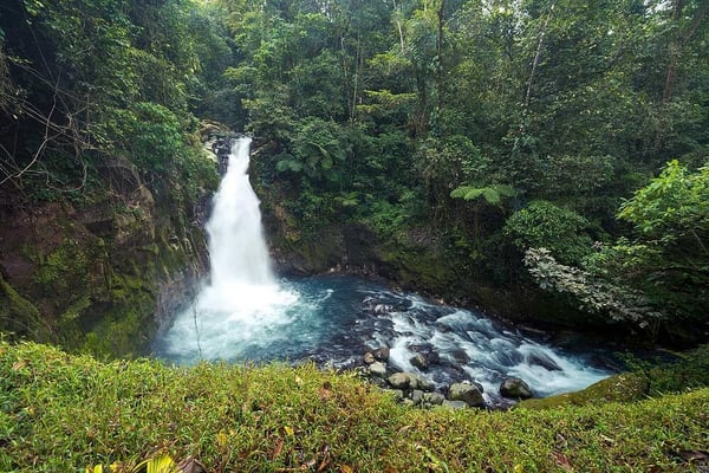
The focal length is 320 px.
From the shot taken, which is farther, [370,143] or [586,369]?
[370,143]

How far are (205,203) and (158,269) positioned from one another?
14.9ft

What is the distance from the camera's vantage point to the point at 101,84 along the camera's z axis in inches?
207

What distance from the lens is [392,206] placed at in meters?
12.9

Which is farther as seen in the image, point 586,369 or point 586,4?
point 586,4

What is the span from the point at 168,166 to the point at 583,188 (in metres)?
11.1

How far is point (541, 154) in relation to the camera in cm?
927

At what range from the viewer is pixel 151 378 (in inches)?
91.9

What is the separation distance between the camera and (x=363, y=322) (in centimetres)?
903

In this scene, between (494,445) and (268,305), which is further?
(268,305)

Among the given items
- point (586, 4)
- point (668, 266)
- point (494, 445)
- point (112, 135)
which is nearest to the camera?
point (494, 445)

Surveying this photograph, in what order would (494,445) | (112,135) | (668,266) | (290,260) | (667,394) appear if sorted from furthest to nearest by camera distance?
(290,260) → (112,135) → (668,266) → (667,394) → (494,445)

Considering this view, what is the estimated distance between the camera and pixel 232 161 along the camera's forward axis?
13.5 metres

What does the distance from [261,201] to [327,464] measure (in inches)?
482

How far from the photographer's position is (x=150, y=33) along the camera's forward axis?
7105mm

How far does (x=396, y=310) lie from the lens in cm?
971

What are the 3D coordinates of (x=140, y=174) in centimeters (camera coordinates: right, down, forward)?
(-508, -147, 762)

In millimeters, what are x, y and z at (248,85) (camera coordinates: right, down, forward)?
(-5140, -7323, 15633)

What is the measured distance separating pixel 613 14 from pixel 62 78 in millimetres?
13737

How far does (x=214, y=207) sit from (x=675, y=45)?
15.9m

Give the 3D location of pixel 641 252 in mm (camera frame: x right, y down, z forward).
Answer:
(4058, 226, 4555)

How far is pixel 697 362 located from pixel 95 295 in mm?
9340

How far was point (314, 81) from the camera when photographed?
14359 mm
